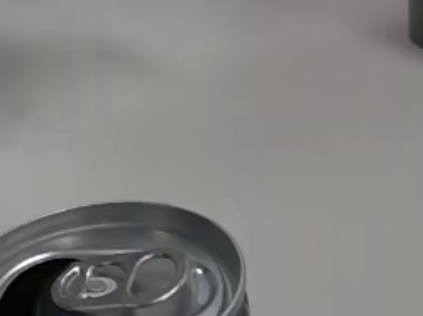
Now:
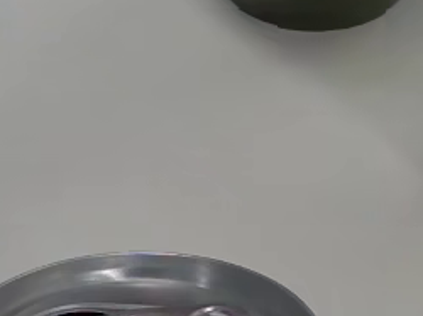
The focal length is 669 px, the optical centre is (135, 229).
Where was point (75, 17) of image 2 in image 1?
[262, 66]
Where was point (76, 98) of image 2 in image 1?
[277, 110]
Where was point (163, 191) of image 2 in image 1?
[403, 167]
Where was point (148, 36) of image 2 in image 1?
[347, 73]
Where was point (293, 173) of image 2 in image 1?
out of view
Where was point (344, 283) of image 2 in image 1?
out of view
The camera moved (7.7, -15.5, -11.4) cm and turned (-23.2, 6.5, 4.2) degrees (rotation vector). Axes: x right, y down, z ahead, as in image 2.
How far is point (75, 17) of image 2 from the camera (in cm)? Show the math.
In image 1: (262, 66)
Lens distortion: small
With the camera's turn undone = (262, 66) rotated by (23.2, -6.5, -4.2) degrees = (176, -276)
Shift in y = -276 - 17 = -293 px
Pixels from centre = -276 - 229 = -505 px
Depth = (focal length * move down - pixels from centre * move ahead) / shift = (669 * (-15.5) - (-505) * (-11.4)) / (-293) = (-10369.5 - 5757) / (-293) = -16126.5 / (-293) = 55.0 cm
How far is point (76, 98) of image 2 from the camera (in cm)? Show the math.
In image 1: (277, 110)
Lens distortion: small
With the camera's turn undone = (277, 110) rotated by (23.2, -6.5, -4.2) degrees = (195, -214)
Shift in y = -214 - 98 = -312 px
Pixels from centre = -214 - 229 = -443 px
Depth = (focal length * move down - pixels from centre * move ahead) / shift = (669 * (-15.5) - (-443) * (-11.4)) / (-312) = (-10369.5 - 5050.2) / (-312) = -15419.7 / (-312) = 49.4 cm
